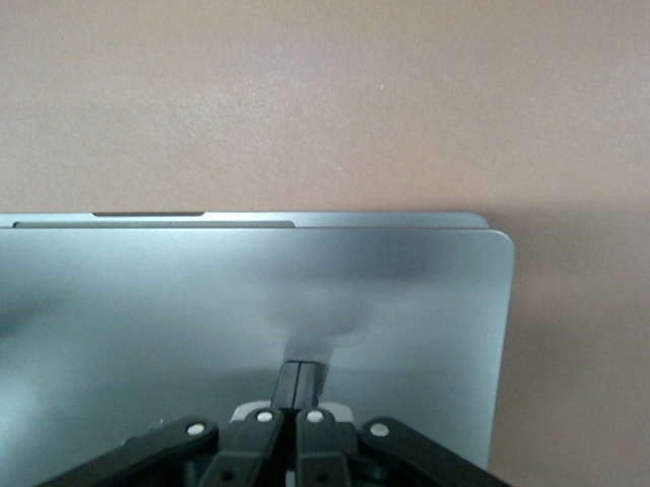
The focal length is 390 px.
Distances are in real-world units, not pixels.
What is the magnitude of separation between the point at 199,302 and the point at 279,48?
11.4 cm

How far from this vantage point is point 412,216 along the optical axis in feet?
0.564

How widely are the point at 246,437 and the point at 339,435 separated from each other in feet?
0.086

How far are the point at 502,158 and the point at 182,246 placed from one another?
14.0 centimetres

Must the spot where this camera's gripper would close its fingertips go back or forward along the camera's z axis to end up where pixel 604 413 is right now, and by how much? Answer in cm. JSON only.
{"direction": "forward", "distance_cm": 2.2}

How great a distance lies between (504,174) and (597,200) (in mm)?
43

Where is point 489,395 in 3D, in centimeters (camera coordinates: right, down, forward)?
(6.5, 6.0, 15.7)

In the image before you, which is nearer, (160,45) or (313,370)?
(313,370)

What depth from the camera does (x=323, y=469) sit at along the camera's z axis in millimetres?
88

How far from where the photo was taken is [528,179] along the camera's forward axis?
0.563ft

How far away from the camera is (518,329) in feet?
0.598

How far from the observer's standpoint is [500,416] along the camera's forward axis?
7.47 inches

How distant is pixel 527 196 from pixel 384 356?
9.5cm

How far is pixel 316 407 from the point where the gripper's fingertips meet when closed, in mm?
43

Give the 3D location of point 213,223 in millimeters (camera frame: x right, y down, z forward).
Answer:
(-49, -9, 169)

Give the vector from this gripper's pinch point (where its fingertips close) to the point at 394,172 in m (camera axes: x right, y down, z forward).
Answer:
(0.041, -0.092, 0.012)

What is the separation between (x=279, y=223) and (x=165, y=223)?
5.2 cm

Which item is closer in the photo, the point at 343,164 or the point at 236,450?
the point at 236,450

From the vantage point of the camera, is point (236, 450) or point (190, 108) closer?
point (236, 450)

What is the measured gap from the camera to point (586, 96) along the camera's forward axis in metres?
0.165

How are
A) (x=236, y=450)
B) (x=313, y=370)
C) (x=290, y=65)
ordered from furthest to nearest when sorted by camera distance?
(x=290, y=65)
(x=313, y=370)
(x=236, y=450)

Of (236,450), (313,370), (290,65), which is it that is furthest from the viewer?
(290,65)

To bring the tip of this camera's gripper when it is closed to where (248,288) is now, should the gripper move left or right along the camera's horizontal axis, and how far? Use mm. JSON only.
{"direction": "left", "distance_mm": 20}

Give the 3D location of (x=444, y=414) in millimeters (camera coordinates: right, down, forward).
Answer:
(48, 69, 160)

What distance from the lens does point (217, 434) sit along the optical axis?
0.114 m

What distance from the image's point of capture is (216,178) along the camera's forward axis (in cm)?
18.2

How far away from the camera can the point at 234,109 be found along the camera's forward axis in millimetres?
177
